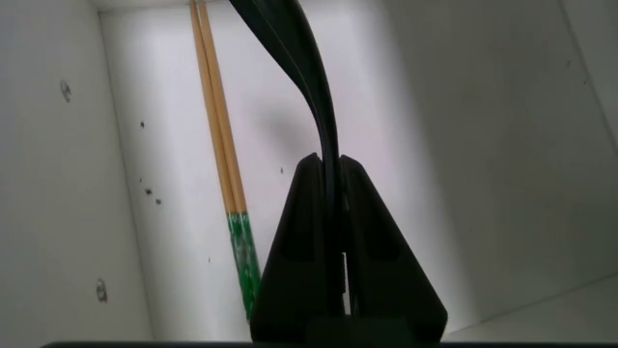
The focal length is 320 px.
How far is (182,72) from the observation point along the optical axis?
223 millimetres

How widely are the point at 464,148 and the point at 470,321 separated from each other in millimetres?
130

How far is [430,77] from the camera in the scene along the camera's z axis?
0.24m

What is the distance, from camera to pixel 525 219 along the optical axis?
0.25m

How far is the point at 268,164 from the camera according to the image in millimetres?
224

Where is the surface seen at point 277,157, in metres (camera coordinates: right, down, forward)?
(-0.021, -0.012, 0.225)

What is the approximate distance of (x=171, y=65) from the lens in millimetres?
223

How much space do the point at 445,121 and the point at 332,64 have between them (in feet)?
0.32

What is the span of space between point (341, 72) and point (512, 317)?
22.6 centimetres

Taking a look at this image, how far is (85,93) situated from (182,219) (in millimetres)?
95

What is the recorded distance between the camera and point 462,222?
0.24 meters

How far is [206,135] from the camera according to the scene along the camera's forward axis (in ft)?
0.72

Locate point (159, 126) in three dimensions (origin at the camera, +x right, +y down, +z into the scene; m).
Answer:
(-0.102, -0.033, 0.218)

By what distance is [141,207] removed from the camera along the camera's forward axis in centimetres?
21.1
